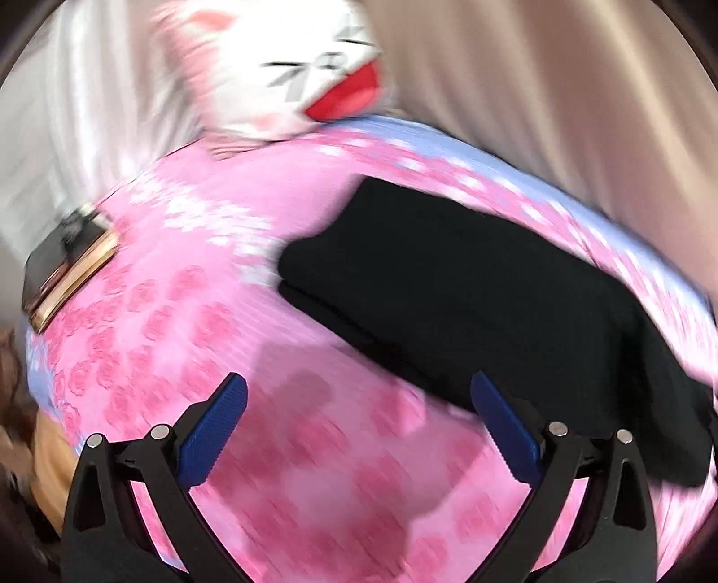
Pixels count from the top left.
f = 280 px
### How much distance lies between the pink rose bedspread located at (189, 314) and the white cat-face pillow located at (296, 76), point to point? Answer in centimetres. Tell me briefly.
Looks like 36.7 cm.

### i need the depth for point (156, 216)
Answer in centimetres. Tell me briefly.
25.8 cm.

### depth of point (315, 222) relative to the pink rose bedspread located at (189, 314), how much more
Answer in centimetres. Tell me briefly.
Just about 7.8 cm.

### Can you estimate how far point (361, 114) is from point (565, 185)? Answer in centimetres. Answer in a sentence.
That's roughly 41.7 cm.

### hey which is further back, point (361, 114) or the white cat-face pillow located at (296, 76)
Answer in a sentence.
I'd go with point (361, 114).

### Check if point (565, 185) is closer to camera than point (251, 429). Reply YES or NO.
NO.

### Which sits closer to the camera, point (393, 228) or point (262, 176), in this frame? Tell me briefly.
Point (393, 228), it seems.

